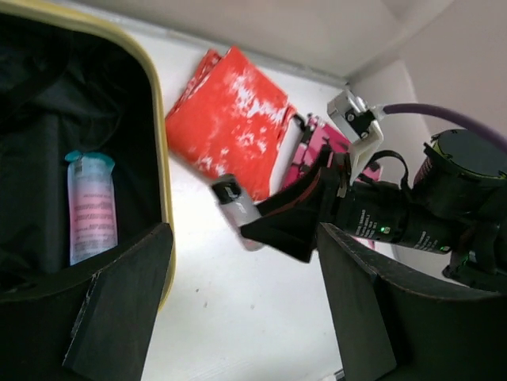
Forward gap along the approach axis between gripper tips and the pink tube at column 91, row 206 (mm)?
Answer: approximately 166 millimetres
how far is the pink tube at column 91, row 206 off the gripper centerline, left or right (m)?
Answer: left 0.213 metres
